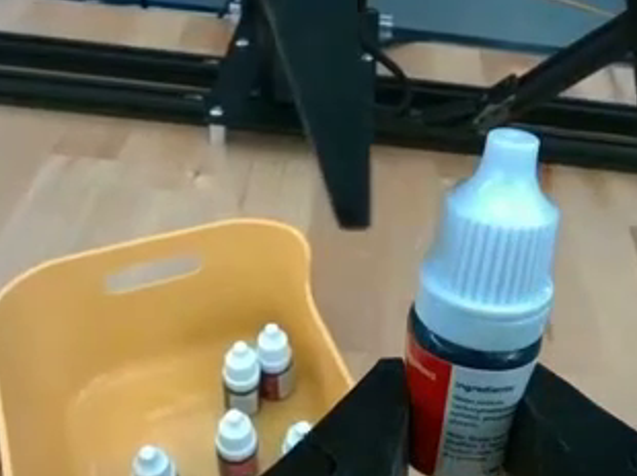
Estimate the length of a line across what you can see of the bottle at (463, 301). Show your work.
Actual size ≈ 1.7 cm
Endpoints: (417, 290), (545, 320)
Size in the image = √((545 - 417)² + (320 - 290)²) = 131 px
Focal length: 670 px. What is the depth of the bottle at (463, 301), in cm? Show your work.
Depth = focal length × actual size / size in the image = 670 × 1.7 / 131 = 8.7 cm
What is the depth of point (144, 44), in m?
0.578
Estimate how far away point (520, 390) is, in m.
0.089
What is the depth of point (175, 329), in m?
0.354
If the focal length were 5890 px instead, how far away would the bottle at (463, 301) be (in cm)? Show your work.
Depth = focal length × actual size / size in the image = 5890 × 1.7 / 131 = 76.4 cm
